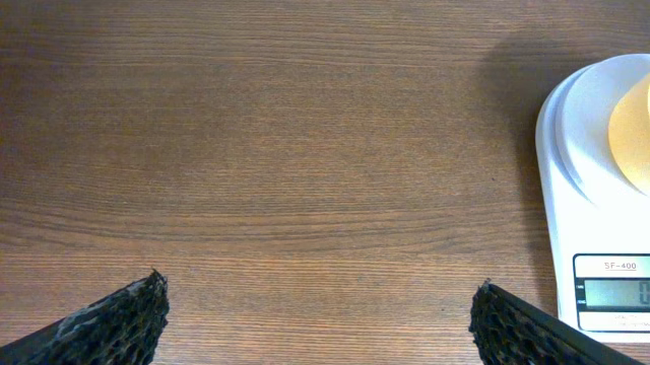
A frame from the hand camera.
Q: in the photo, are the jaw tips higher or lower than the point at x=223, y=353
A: higher
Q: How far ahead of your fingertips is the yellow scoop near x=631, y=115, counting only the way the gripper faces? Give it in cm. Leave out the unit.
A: 14.4
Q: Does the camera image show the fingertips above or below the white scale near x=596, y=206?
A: below
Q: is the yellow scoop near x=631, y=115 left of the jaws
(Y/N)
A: N
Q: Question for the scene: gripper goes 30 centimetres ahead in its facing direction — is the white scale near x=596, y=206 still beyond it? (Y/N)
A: N
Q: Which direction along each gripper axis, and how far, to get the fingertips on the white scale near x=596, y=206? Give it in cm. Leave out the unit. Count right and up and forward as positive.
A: [+20.5, -5.2, +14.3]
